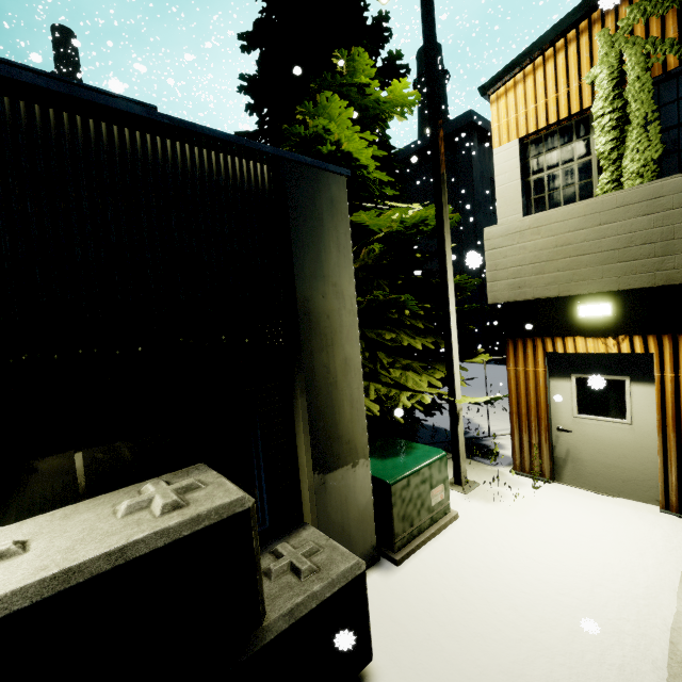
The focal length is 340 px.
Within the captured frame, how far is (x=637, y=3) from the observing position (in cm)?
495

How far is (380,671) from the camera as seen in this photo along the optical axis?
124 inches

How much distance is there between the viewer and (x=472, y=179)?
73.3 feet

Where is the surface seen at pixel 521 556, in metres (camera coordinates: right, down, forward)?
(2.36, 2.82, 4.46)

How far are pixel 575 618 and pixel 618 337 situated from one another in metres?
4.11

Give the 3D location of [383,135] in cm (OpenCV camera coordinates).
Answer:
(103, -501, 833)

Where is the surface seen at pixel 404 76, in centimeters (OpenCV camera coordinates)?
(146, -612, 788)

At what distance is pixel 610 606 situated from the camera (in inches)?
139

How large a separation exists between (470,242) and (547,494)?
65.3ft

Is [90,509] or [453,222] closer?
[90,509]

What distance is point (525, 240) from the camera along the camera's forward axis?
6.23 meters

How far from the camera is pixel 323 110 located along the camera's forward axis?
21.4ft

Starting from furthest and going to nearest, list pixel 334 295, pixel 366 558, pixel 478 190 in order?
1. pixel 478 190
2. pixel 366 558
3. pixel 334 295

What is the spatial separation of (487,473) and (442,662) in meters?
4.37

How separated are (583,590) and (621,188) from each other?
557 cm

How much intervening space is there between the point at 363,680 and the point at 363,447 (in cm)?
217

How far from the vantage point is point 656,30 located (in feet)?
15.9

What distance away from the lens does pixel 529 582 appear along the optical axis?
13.2 ft

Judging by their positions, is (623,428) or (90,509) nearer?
(90,509)

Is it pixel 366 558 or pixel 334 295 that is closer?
pixel 334 295

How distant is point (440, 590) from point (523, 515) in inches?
85.3

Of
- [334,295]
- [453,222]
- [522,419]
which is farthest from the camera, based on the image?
[453,222]

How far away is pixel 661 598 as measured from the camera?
3.68m
